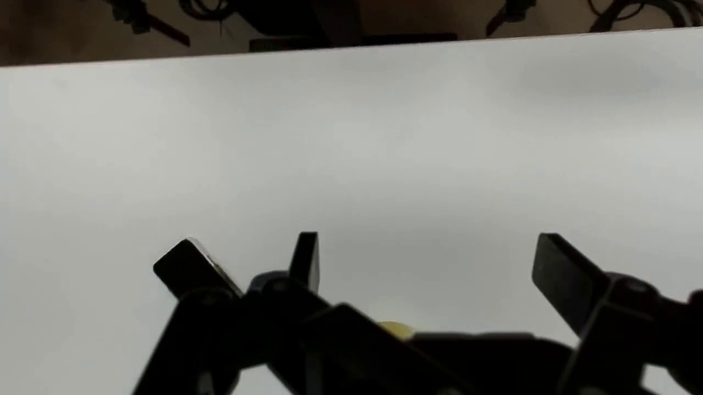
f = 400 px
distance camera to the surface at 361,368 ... 79 millimeters
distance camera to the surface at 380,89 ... 492 millimeters
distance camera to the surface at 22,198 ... 545 millimeters
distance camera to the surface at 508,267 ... 513 millimeters
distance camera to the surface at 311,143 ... 508 millimeters
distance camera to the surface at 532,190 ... 497 millimeters
